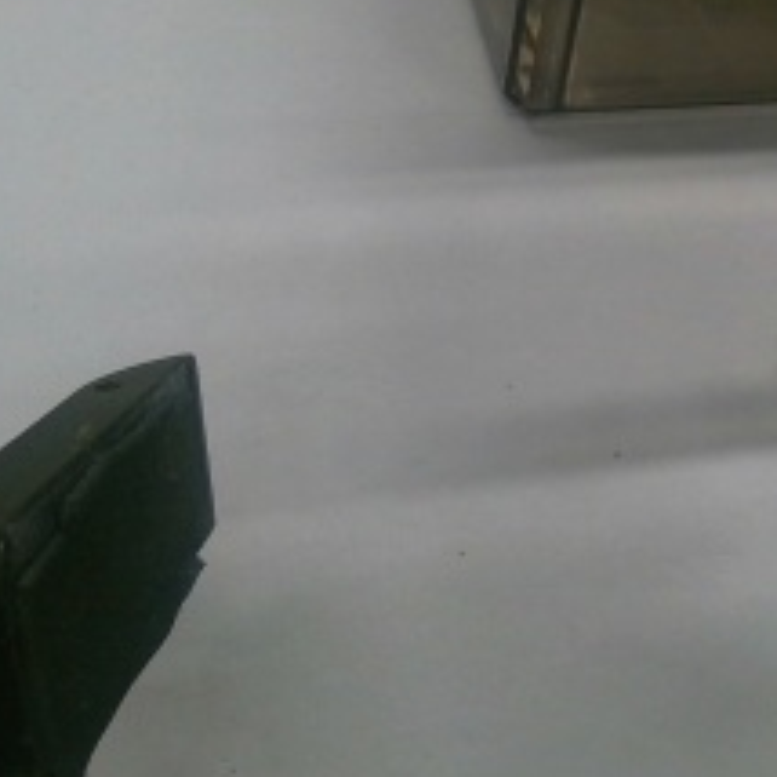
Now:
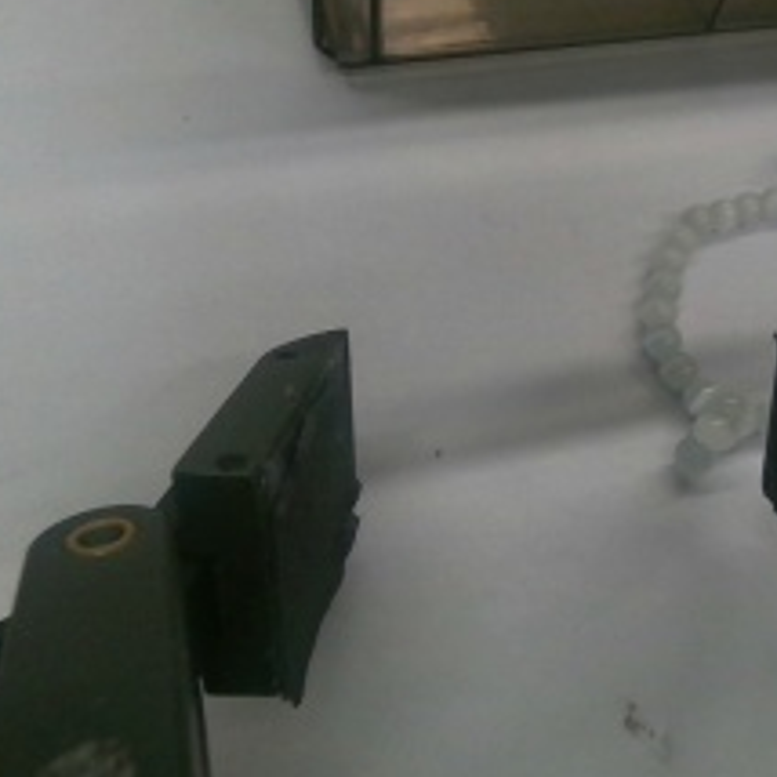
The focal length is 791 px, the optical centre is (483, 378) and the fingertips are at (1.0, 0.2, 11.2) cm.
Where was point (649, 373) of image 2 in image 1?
out of view
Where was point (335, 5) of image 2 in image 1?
[532, 58]
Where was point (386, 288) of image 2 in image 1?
[567, 309]
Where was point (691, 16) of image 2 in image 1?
out of view
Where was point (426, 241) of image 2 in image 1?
[602, 270]
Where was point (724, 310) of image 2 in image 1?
out of view
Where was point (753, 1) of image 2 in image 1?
out of view
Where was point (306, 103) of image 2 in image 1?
[493, 144]
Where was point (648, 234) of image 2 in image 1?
out of view
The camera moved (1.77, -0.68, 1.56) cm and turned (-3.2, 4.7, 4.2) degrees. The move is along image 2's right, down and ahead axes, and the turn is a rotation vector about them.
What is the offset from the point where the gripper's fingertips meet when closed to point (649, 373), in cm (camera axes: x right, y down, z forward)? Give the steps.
Match in image 1: out of view, so can't triangulate
Estimated depth ≈ 12.3 cm
Right of the camera = (x - centre x) × depth / focal length = (649 - 483) × 12.3 / 791 = 2.6 cm
Down from the camera = (y - centre y) × depth / focal length = (373 - 378) × 12.3 / 791 = -0.1 cm
From the fingertips = (right, down, depth) - fingertips = (2.6, -0.1, 12.3) - (1.0, 0.2, 11.2) = (1.6, -0.3, 1.1) cm
Between the fingers? maybe
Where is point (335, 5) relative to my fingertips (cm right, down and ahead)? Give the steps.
Match in image 1: (532, 58)
Lens distortion: small
Without the rotation = (532, 58) rotated by (3.2, -4.7, -4.2) degrees = (442, 5)
Disparity in x = 442 - 335 = 107 px
Pixels from centre = 442 - 483 = -41 px
Depth = (focal length × move right - pixels from centre × move ahead) / disparity = (791 × 1.77 - (-41) × 1.56) / 107 = (1400.07 - (-63.96)) / 107 = 1464.03 / 107 = 13.7 cm
Right of the camera = (x - centre x) × depth / focal length = (335 - 483) × 13.7 / 791 = -2.6 cm
Down from the camera = (y - centre y) × depth / focal length = (5 - 378) × 13.7 / 791 = -6.5 cm
From the fingertips = (right, down, depth) - fingertips = (-2.6, -6.5, 13.7) - (1.0, 0.2, 11.2) = (-3.6, -6.7, 2.5) cm
Between the fingers? no
